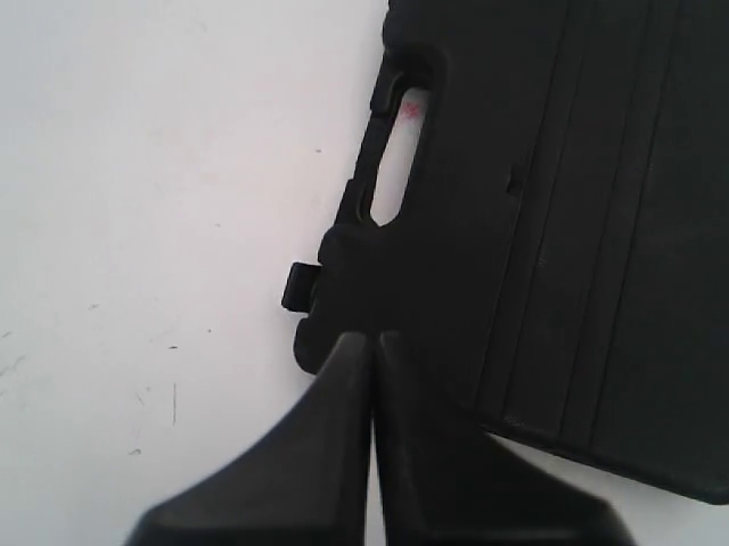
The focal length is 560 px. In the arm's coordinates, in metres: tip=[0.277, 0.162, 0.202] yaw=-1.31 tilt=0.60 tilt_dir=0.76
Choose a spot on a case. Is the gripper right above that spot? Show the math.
Case: pixel (570, 205)
Going straight down, the gripper lands at: (460, 372)
Error right in the image ≈ 0.052 m
Error up in the image ≈ 0.080 m
Image right, in the arm's axes = (cos(yaw), sin(yaw)) = (cos(-1.31), sin(-1.31)) = (0.258, -0.966)
Image up, in the arm's axes = (-sin(yaw), cos(yaw)) = (0.966, 0.258)
Move = error right × image right + error up × image up = 0.052 × (0.258, -0.966) + 0.080 × (0.966, 0.258) = (0.091, -0.030) m
New position = tip + move = (0.277, 0.162) + (0.091, -0.030) = (0.368, 0.132) m
Length of the move = √(0.091² + (-0.030)²) = 0.096 m
Lined up (within 0.02 m)? 0.096 ≥ 0.02, so no
